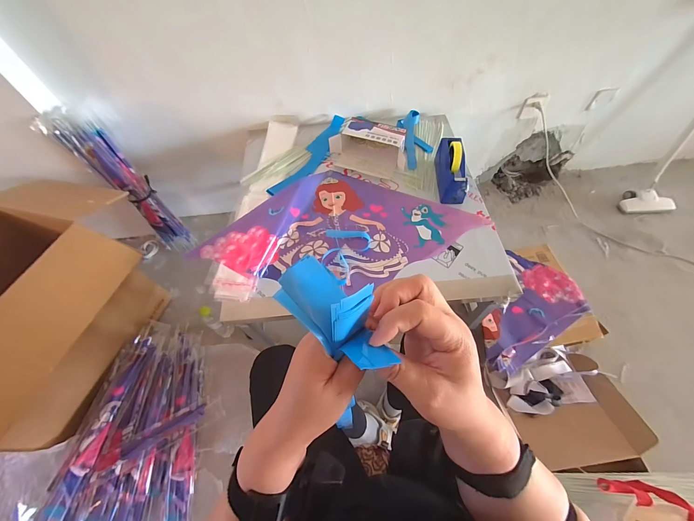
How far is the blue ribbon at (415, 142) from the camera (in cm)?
106.5
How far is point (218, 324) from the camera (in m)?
1.06
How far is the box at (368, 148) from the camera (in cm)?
102.3
